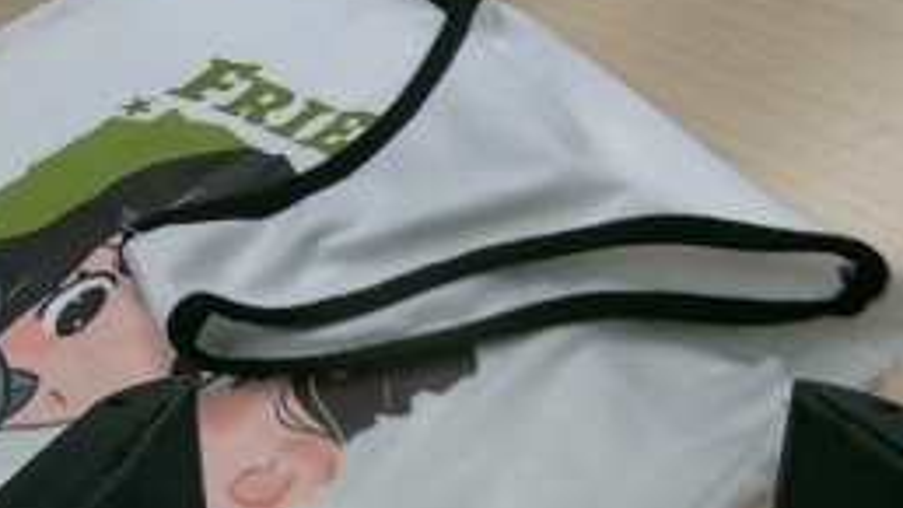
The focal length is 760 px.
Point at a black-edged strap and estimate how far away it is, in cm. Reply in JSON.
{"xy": [698, 232], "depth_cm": 20.4}
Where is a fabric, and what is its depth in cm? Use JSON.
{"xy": [474, 499], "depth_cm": 17.3}
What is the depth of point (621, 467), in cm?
17.5
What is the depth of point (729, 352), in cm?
19.5
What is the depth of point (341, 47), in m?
0.285
